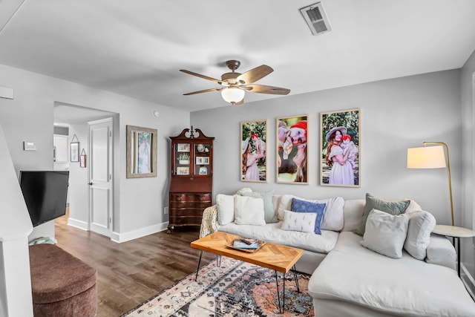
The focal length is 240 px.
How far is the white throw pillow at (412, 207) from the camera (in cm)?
265.4
